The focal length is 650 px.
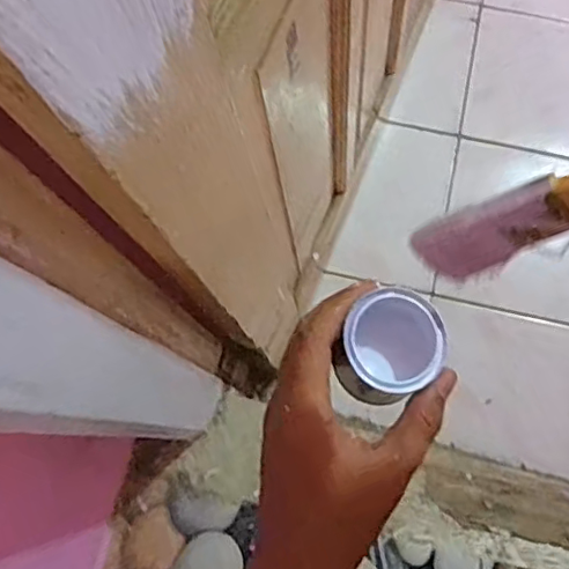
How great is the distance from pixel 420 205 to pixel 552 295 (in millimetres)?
275

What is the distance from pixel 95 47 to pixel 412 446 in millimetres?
244

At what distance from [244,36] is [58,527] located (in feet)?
1.682

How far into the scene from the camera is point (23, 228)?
284 mm

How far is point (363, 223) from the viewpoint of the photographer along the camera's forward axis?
1.171 metres

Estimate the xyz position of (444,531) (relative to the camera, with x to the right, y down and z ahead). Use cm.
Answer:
(16.8, 24.8, 70.0)

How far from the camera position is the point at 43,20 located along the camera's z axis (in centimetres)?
18.3

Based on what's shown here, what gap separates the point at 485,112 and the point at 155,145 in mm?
991

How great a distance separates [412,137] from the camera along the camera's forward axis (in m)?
1.137

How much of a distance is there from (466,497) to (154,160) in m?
0.574

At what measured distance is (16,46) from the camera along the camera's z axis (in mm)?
180

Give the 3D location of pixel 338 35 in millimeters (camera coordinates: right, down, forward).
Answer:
(50, -229, 563)

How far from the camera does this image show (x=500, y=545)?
69.3 cm

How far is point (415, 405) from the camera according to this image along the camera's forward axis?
0.350 metres

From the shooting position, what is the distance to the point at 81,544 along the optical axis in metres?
0.690

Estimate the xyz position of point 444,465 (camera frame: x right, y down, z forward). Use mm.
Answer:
(182, 196, 746)

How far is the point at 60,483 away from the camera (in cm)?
67.5

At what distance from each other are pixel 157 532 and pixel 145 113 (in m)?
0.563
